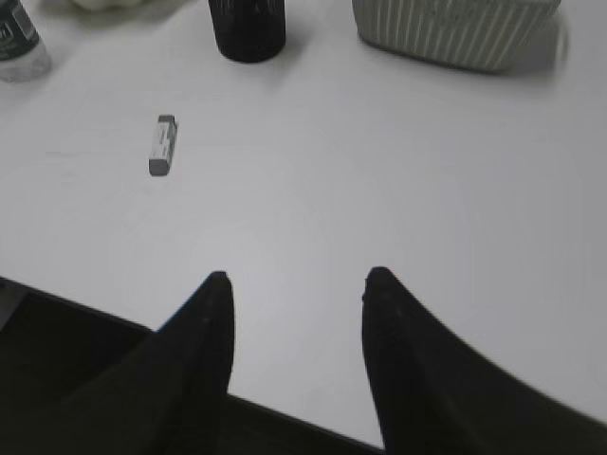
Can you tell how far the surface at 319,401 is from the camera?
31 cm.
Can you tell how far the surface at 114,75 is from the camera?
48 cm.
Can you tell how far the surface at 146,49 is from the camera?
50 cm.
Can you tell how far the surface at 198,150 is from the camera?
42 cm.
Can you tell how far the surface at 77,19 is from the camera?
52 cm.
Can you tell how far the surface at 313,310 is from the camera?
34 cm.
